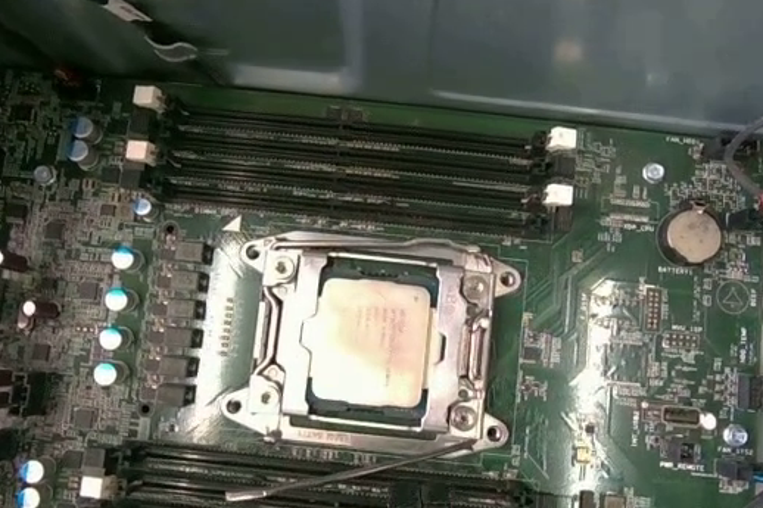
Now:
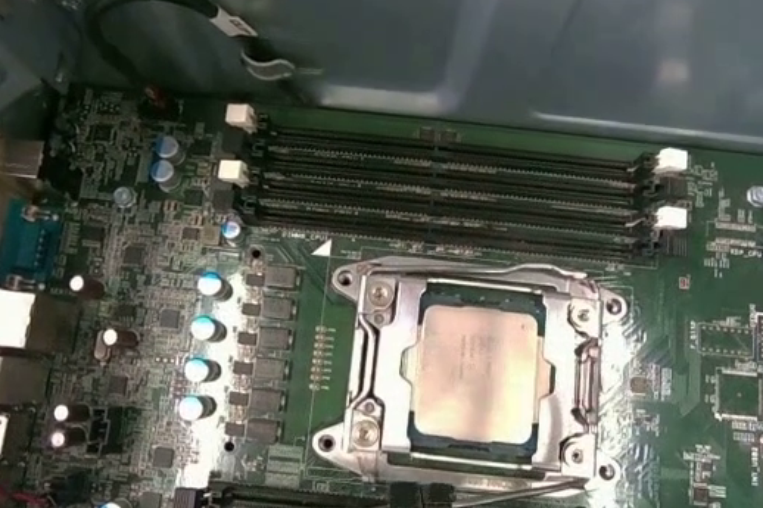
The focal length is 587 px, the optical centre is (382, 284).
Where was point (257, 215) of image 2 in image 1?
[166, 193]
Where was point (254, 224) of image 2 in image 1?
[168, 201]
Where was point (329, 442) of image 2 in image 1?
[236, 405]
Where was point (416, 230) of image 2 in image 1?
[320, 206]
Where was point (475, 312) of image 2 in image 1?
[371, 285]
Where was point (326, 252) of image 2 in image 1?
[235, 227]
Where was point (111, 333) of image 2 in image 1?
[29, 305]
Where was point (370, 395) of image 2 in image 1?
[273, 362]
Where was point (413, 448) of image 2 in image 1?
[311, 411]
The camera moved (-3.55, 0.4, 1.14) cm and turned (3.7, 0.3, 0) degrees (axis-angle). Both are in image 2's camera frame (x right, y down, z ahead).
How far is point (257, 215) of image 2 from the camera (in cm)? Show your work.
Match in image 1: (166, 193)
Lens distortion: small
Without the rotation = (166, 193) rotated by (-3.7, -0.3, 0) degrees = (164, 231)
Disparity in x = 164 − 257 = -93 px
Pixels from centre = 164 − 382 = -218 px
Depth = (focal length × move right − pixels from centre × move ahead) / disparity = (587 × (-3.55) − (-218) × 1.14) / (-93) = (-2083.85 − (-248.52)) / (-93) = -1835.33 / (-93) = 19.7 cm
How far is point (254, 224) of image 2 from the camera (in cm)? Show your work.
Match in image 1: (168, 201)
Lens distortion: small
Without the rotation = (168, 201) rotated by (-3.7, -0.3, 0) degrees = (166, 239)
Disparity in x = 166 − 254 = -88 px
Pixels from centre = 166 − 382 = -216 px
Depth = (focal length × move right − pixels from centre × move ahead) / disparity = (587 × (-3.55) − (-216) × 1.14) / (-88) = (-2083.85 − (-246.24)) / (-88) = -1837.61 / (-88) = 20.9 cm
